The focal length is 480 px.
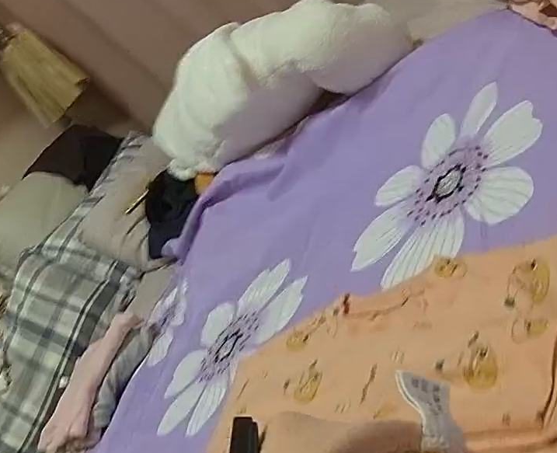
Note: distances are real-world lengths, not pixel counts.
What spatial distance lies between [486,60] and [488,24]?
0.068 meters

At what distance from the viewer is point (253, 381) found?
1.499 ft

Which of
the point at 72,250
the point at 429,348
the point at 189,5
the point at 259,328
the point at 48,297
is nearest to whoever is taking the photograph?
the point at 429,348

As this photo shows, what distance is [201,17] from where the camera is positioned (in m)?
1.513

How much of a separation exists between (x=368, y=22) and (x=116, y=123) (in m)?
1.529

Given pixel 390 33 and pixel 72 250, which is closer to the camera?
pixel 390 33

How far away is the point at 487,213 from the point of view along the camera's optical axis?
1.279ft

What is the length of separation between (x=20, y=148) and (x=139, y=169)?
2.704 ft

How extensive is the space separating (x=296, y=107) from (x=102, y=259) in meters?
0.752

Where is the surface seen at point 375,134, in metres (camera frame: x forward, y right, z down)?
(0.634, 0.131, -0.128)

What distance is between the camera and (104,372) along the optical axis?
0.740 metres

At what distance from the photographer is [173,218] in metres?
0.970

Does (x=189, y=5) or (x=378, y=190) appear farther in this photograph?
(x=189, y=5)

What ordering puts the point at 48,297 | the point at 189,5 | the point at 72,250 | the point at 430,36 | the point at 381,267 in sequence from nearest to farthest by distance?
the point at 381,267
the point at 430,36
the point at 48,297
the point at 72,250
the point at 189,5

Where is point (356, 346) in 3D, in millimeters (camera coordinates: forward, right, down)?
(375, 64, 96)

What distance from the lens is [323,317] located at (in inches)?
17.55

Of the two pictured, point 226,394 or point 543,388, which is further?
point 226,394

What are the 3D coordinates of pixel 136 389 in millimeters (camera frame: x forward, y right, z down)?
(711, -230, 257)

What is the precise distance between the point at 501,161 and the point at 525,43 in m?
0.174

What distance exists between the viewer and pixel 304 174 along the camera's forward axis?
0.726 metres

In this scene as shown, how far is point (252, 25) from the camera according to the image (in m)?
0.667

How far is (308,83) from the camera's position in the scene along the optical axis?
684mm

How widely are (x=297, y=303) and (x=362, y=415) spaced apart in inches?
8.68
